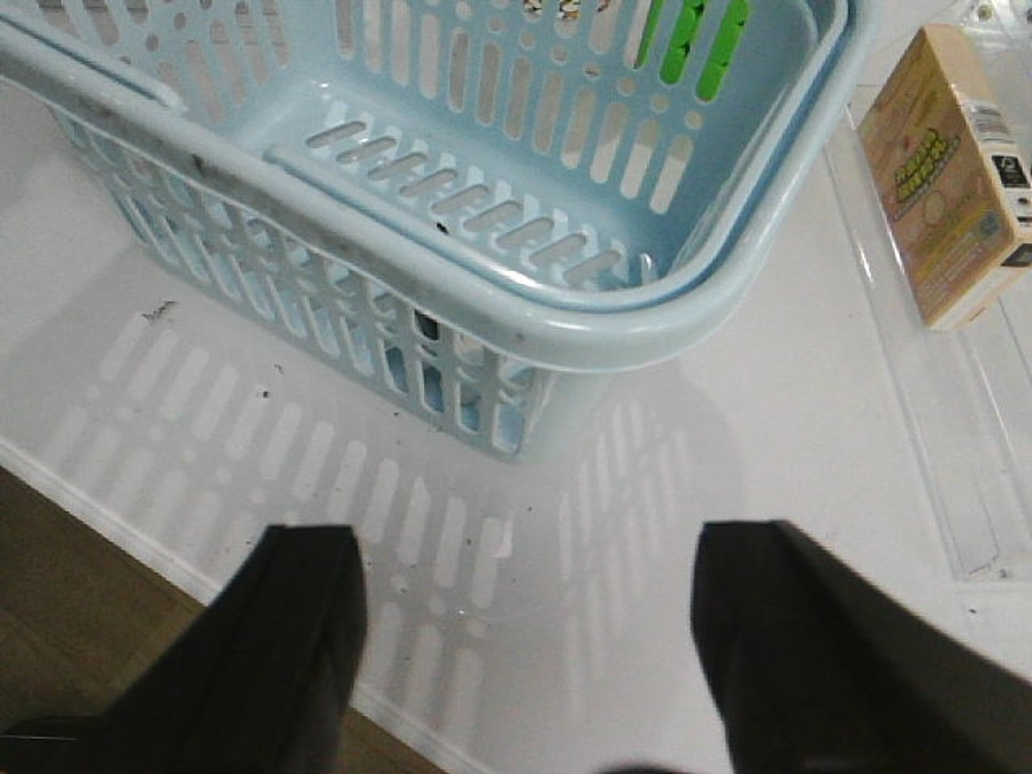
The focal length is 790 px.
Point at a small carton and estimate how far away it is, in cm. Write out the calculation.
Location: (944, 153)
Opposite edges: (881, 197), (1020, 150)
Size in the image = sqrt((1020 - 881)^2 + (197 - 150)^2) = 147 px
Physical size ≈ 8.5 cm
Depth = focal length * physical size / size in the image = 790 * 8.5 / 147 = 45.7 cm
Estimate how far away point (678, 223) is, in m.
0.432
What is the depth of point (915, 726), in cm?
7.3
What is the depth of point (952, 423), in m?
0.427
